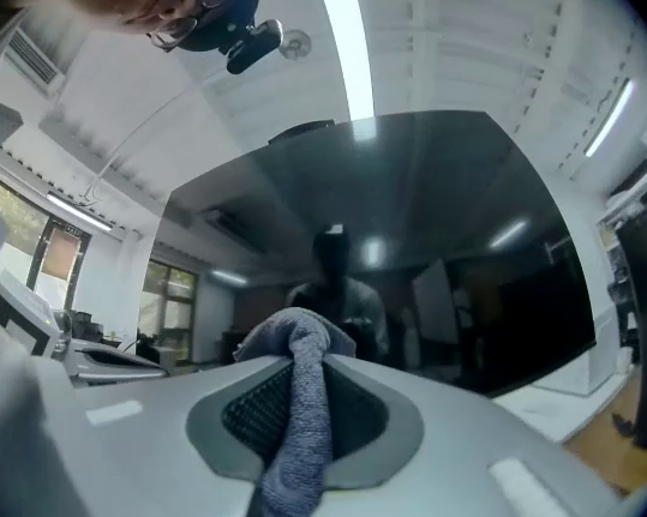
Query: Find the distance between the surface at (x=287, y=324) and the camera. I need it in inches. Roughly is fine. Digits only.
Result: 4
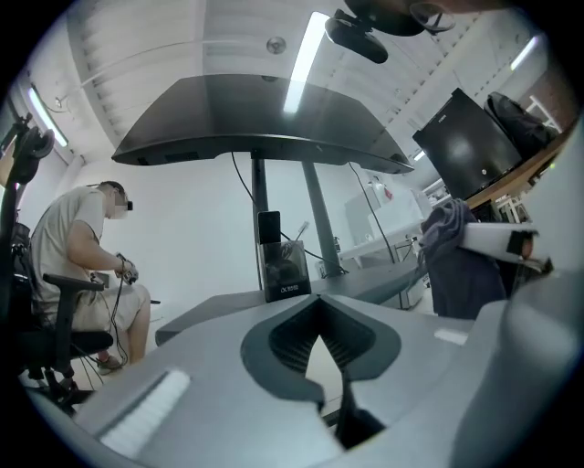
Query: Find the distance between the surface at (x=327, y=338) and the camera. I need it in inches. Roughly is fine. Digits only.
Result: 3
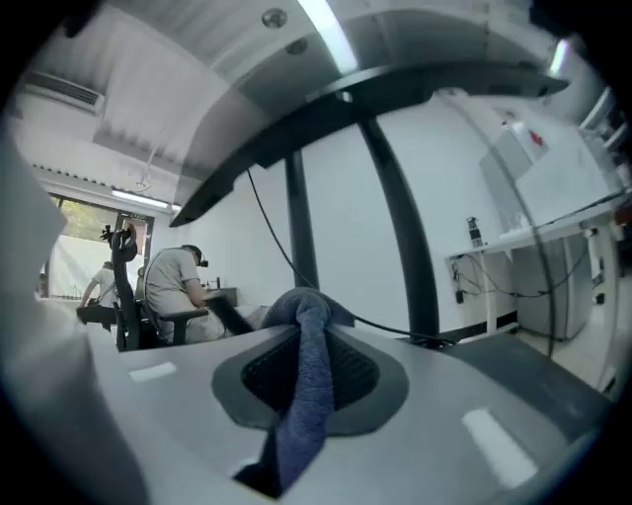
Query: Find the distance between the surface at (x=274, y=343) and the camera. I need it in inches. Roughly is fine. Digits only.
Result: 3
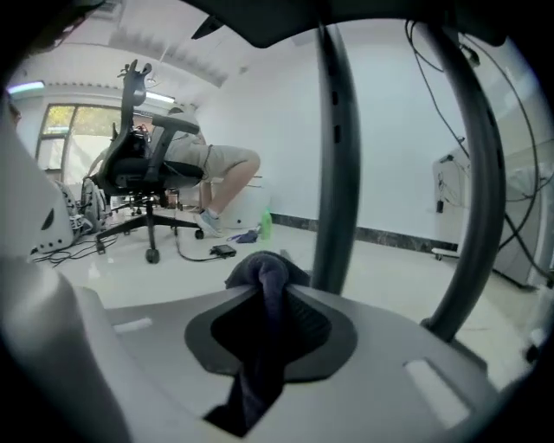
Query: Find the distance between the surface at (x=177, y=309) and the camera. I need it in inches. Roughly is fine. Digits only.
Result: 2
